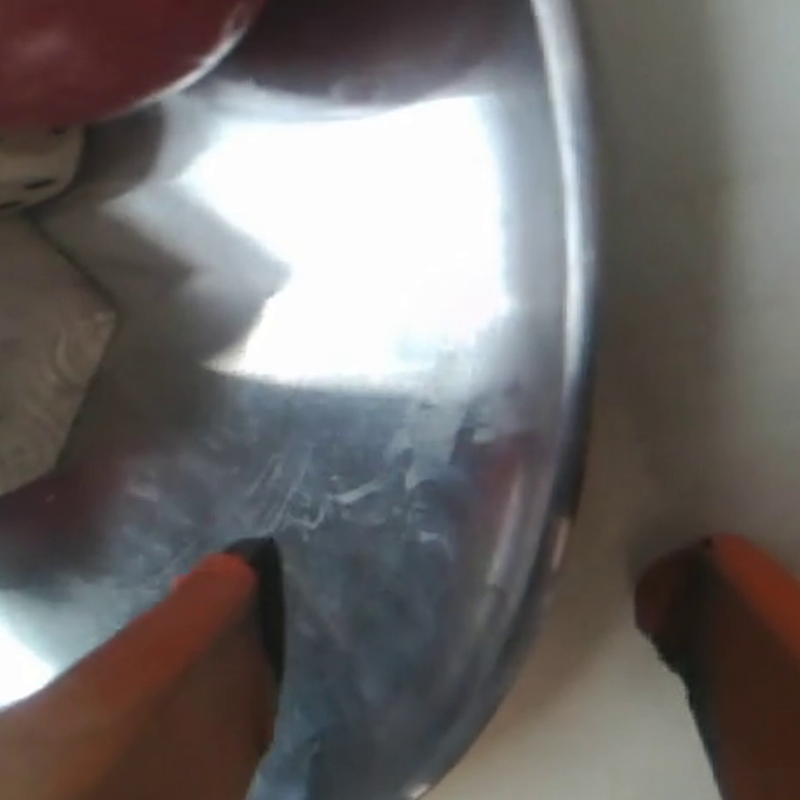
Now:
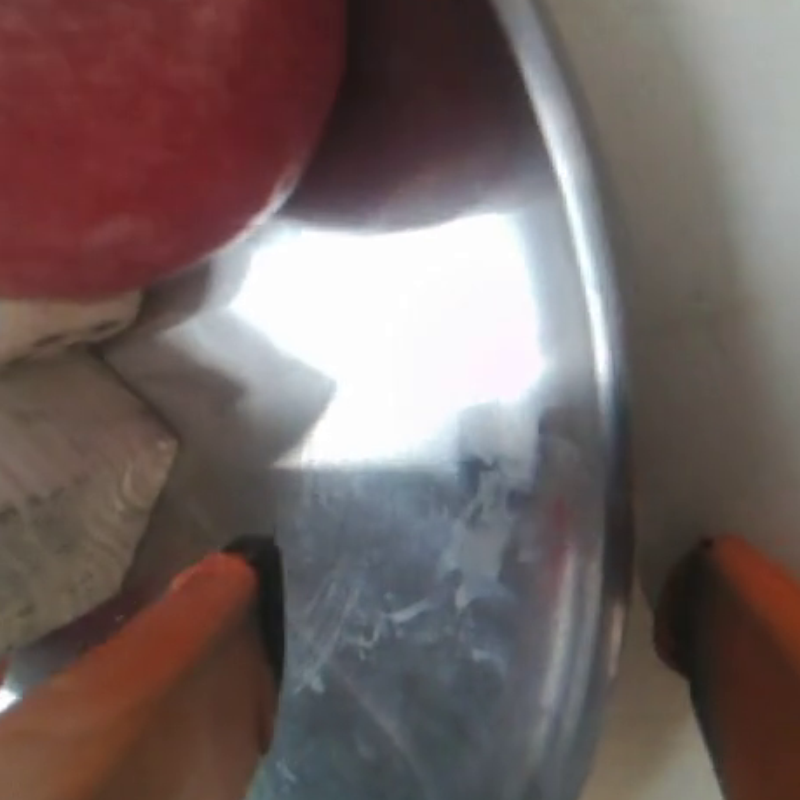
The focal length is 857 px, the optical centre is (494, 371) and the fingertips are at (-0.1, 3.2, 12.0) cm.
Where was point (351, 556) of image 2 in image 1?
[298, 436]
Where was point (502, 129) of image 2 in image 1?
out of view
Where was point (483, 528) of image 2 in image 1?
[438, 410]
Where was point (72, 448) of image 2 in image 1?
[2, 311]
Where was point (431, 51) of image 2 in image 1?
out of view
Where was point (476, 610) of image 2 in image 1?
[426, 492]
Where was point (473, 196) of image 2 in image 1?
[445, 71]
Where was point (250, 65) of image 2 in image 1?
out of view
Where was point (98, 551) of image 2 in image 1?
[30, 425]
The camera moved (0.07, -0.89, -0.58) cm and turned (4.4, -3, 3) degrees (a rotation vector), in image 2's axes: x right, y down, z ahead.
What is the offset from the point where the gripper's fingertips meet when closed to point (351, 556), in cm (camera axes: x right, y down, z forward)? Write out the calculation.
Match in image 1: (298, 436)
Lens distortion: small
Without the rotation = (298, 436) rotated by (-4.4, 3, -3) degrees = (348, 511)
Parallax in y = 511 − 556 = -45 px
Pixels from centre = 511 − 371 = 140 px
Depth = (focal length × move down − pixels from centre × move ahead) / parallax = (857 × (-0.89) − 140 × (-0.58)) / (-45) = (-762.73 − (-81.2)) / (-45) = -681.53 / (-45) = 15.1 cm
Right of the camera = (x − centre x) × depth / focal length = (351 − 494) × 15.1 / 857 = -2.5 cm
Down from the camera = (y − centre y) × depth / focal length = (556 − 371) × 15.1 / 857 = 3.3 cm
From the fingertips = (right, down, depth) − fingertips = (-2.5, 3.3, 15.1) − (-0.1, 3.2, 12.0) = (-2.4, 0.1, 3.1) cm
Between the fingers? no
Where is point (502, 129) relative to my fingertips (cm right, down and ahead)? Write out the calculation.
Match in image 1: out of view, so can't triangulate
Depth by eye ≈ 12.2 cm
Right of the camera = (x − centre x) × depth / focal length = (502 − 494) × 12.2 / 857 = 0.1 cm
Down from the camera = (y − centre y) × depth / focal length = (129 − 371) × 12.2 / 857 = -3.4 cm
From the fingertips = (right, down, depth) − fingertips = (0.1, -3.4, 12.2) − (-0.1, 3.2, 12.0) = (0.2, -6.6, 0.2) cm
Between the fingers? no
